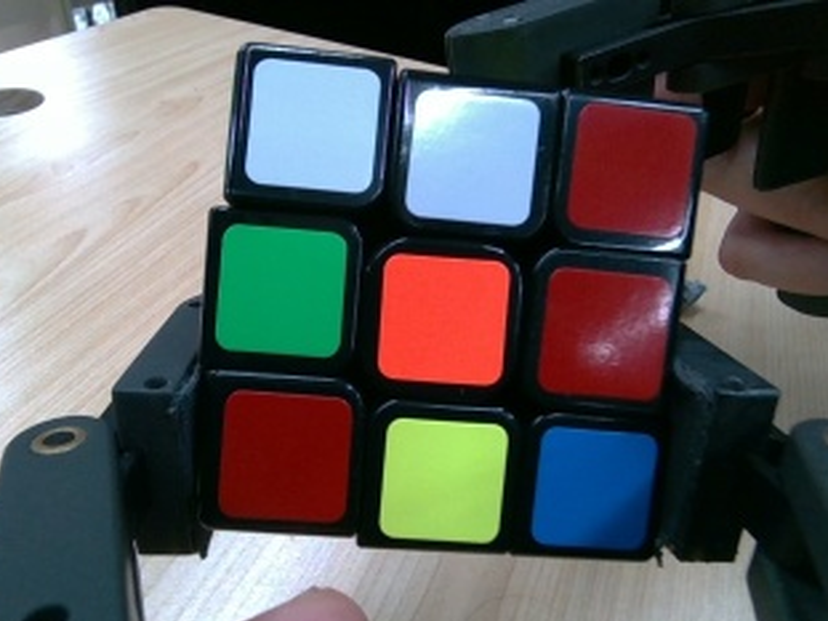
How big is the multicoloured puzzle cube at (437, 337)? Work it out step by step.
Real size ≈ 6.3 cm
Endpoints: (413, 548), (468, 79)
Apparent size = √((468 − 413)² + (548 − 79)²) = 472 px
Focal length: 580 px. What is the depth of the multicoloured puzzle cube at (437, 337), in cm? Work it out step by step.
Depth = focal length × real size ÷ apparent size = 580 × 6.3 ÷ 472 = 7.7 cm
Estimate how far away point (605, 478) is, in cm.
7.8
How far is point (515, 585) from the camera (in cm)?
16.2
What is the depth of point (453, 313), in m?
0.077
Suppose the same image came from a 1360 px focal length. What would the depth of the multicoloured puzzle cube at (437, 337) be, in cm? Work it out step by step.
Depth = focal length × real size ÷ apparent size = 1360 × 6.3 ÷ 472 = 18.2 cm
